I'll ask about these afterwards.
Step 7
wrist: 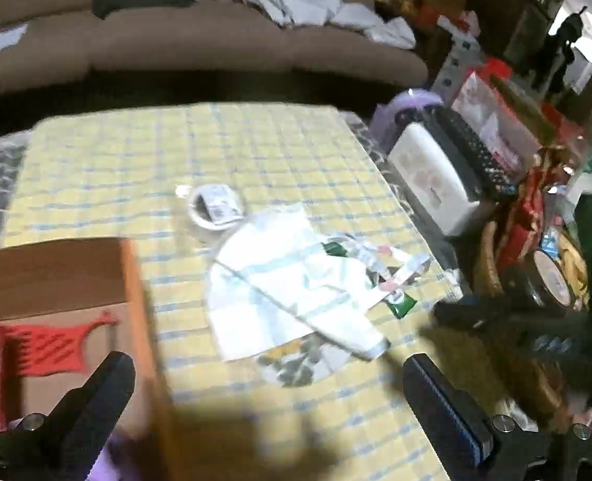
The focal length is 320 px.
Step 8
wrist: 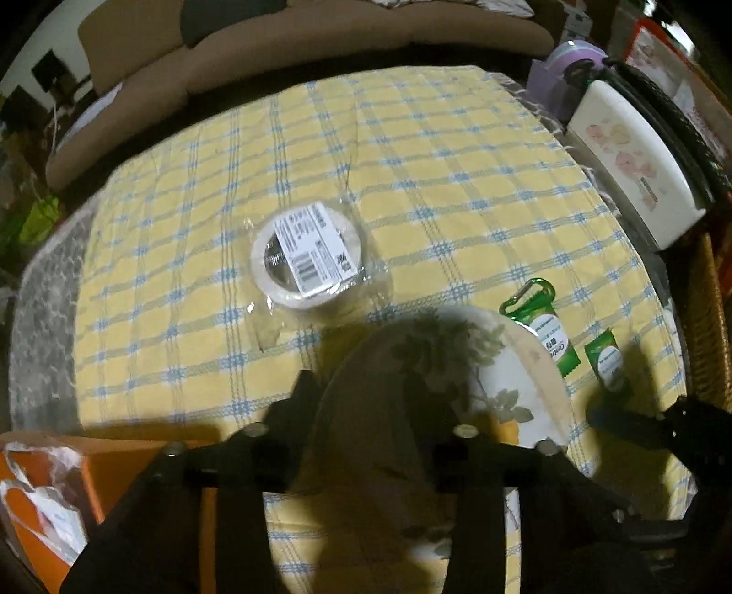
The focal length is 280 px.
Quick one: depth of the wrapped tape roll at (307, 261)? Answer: 0.148 m.
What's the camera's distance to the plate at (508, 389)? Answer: 0.138 m.
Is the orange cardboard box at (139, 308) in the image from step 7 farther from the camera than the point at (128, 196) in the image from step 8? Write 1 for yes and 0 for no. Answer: 0
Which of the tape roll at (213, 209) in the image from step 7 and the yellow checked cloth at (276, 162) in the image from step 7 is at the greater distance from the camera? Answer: The yellow checked cloth.
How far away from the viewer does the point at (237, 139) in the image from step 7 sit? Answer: 0.474 m.
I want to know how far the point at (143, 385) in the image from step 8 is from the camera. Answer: 0.157 m.
